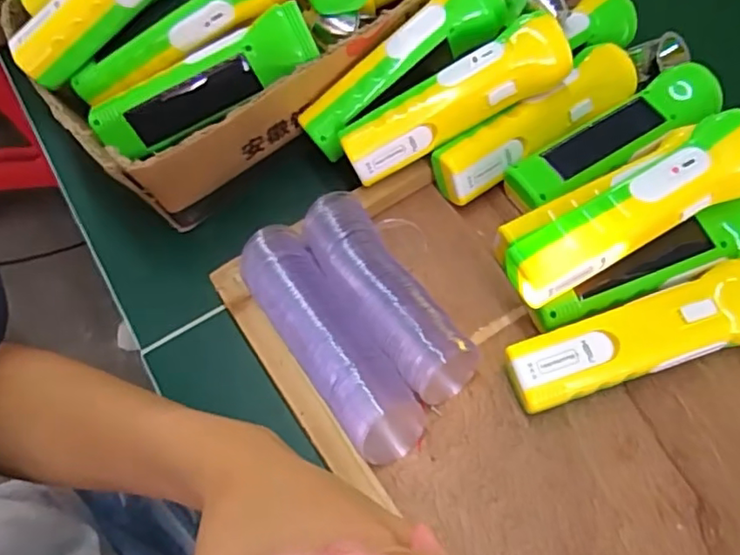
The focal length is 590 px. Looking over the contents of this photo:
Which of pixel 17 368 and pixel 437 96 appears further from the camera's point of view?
pixel 437 96

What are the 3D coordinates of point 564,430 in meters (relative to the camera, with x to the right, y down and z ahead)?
(0.120, 0.095, 0.356)

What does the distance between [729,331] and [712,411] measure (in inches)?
2.10

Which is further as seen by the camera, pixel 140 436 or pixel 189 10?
pixel 189 10

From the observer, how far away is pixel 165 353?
405 mm

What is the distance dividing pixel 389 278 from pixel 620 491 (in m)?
0.187

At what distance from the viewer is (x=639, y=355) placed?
33.7 cm

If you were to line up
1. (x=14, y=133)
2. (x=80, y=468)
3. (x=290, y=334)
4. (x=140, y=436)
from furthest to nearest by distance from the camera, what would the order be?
(x=14, y=133) → (x=290, y=334) → (x=80, y=468) → (x=140, y=436)

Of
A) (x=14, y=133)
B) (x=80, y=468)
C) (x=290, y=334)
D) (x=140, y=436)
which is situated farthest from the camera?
(x=14, y=133)

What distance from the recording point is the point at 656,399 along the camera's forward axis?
359 mm

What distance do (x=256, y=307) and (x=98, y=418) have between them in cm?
12.3

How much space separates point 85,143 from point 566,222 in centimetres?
30.4

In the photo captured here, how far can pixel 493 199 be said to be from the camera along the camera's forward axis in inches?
17.16

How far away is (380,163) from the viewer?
0.408 metres

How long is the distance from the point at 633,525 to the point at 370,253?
22.4cm

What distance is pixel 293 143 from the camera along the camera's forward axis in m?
0.446

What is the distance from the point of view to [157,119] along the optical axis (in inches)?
16.58

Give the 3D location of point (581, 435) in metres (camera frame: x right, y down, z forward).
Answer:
(0.130, 0.097, 0.354)

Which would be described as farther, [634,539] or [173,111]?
[173,111]

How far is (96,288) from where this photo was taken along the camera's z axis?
1.177 metres

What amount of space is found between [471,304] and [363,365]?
96mm

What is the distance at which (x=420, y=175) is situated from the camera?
43.4cm

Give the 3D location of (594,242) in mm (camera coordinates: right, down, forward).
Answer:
(125, -19, 324)
